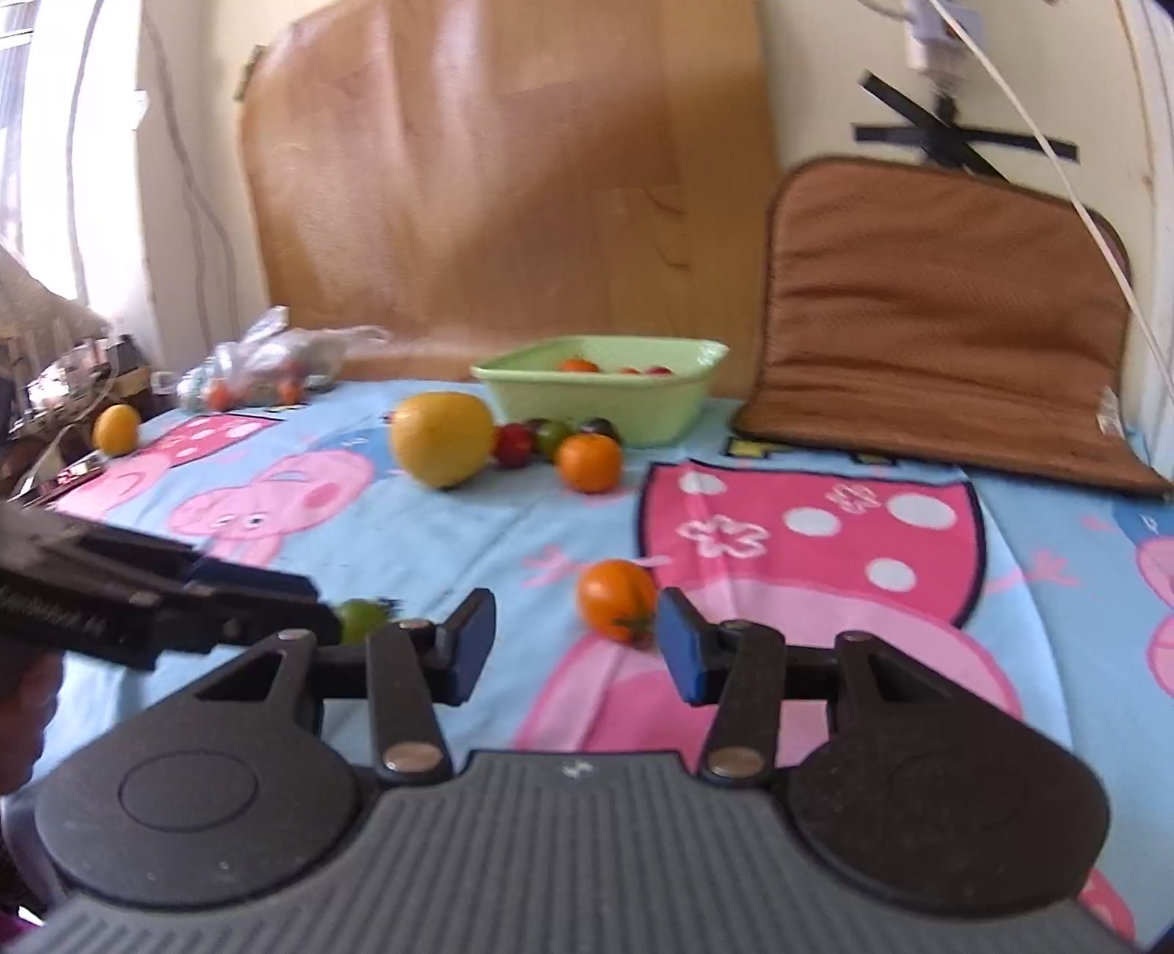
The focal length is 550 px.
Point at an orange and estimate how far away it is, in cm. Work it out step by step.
Pixel: (588, 461)
Endpoints: (555, 463), (622, 463)
Apparent size = 622 − 555 = 67 px
True size ≈ 3.8 cm
Depth = focal length × true size ÷ apparent size = 550 × 3.8 ÷ 67 = 31.2 cm
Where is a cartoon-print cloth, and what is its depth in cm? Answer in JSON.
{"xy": [768, 548], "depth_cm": 24.1}
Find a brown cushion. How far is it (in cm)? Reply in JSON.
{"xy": [943, 316], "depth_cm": 38.0}
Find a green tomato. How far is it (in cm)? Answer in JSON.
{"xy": [548, 439], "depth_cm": 34.8}
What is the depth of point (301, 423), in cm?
50.1
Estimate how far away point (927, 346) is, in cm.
39.8
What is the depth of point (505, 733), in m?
0.16
